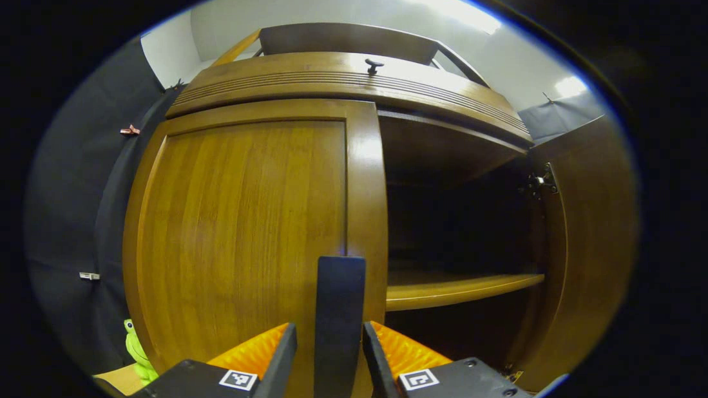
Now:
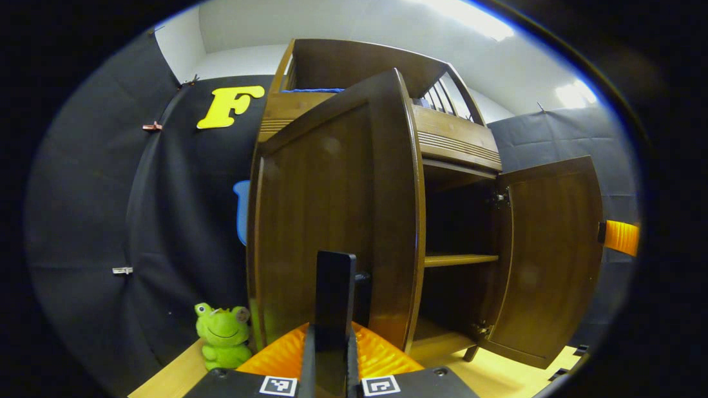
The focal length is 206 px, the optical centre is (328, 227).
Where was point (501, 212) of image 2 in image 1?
[544, 203]
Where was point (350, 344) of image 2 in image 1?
on the gripper
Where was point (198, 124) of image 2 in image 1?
hidden
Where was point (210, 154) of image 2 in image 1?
hidden
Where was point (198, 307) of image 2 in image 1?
[127, 323]
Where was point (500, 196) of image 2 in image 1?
[540, 179]
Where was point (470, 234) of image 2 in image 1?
[498, 245]
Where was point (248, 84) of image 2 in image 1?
hidden
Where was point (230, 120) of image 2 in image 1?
hidden
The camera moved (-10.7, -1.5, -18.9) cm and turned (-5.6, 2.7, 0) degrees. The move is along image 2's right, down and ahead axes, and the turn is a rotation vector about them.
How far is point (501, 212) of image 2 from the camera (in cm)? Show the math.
Same point in image 1: (544, 203)
Lens distortion: too large to triangulate
Estimated depth ~ 36.7 cm
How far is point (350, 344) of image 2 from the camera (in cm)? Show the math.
Same point in image 1: it moves with the camera, so can't triangulate
Estimated depth ~ 9.7 cm
